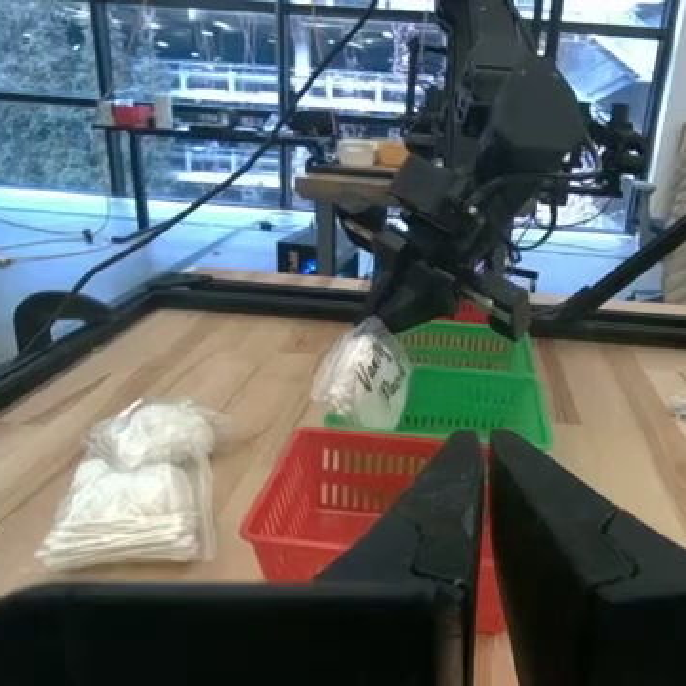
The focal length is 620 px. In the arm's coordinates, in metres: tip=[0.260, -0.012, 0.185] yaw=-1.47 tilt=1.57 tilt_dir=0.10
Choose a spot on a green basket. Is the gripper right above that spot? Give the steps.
Green basket: at (462, 399)
Spot straight below the gripper: below the image
Error right in the image ≈ 0.021 m
Error up in the image ≈ 0.367 m
Image right, in the arm's axes = (cos(yaw), sin(yaw)) = (cos(-1.47), sin(-1.47)) = (0.101, -0.995)
Image up, in the arm's axes = (-sin(yaw), cos(yaw)) = (0.995, 0.101)
Move = error right * image right + error up * image up = 0.021 * (0.101, -0.995) + 0.367 * (0.995, 0.101) = (0.367, 0.016) m
Goal = tip + move = (0.260, -0.012) + (0.367, 0.016) = (0.627, 0.004) m
Length of the move = sqrt(0.367^2 + 0.016^2) = 0.367 m
Lined up (within 0.02 m)? 0.367 >= 0.02, so no
